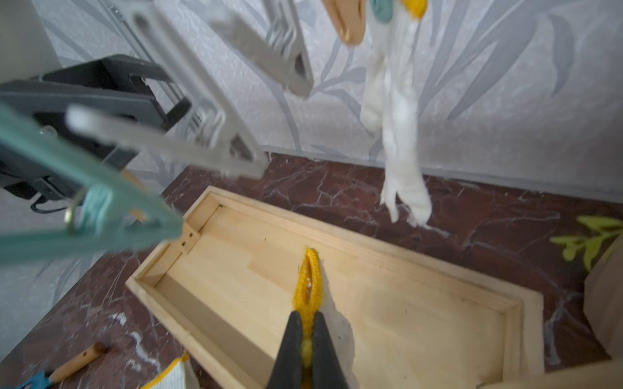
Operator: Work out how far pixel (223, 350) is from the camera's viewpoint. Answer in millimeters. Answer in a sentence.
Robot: Relative to the camera, pixel (223, 350) sits at a depth of 328 mm.
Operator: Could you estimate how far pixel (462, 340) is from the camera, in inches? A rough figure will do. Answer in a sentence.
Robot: Measured from the camera, pixel (462, 340) is 10 in away.
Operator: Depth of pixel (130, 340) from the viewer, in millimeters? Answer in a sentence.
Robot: Pixel (130, 340) sits 385 mm from the camera.
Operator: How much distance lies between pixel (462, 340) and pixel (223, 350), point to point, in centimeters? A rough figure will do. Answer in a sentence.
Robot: The real-world distance between pixel (462, 340) and pixel (223, 350) is approximately 32 cm.
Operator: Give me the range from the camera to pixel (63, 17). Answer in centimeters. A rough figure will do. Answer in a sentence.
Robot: The camera sees pixel (63, 17) at a depth of 46 cm.
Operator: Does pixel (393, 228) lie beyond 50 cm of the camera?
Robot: No
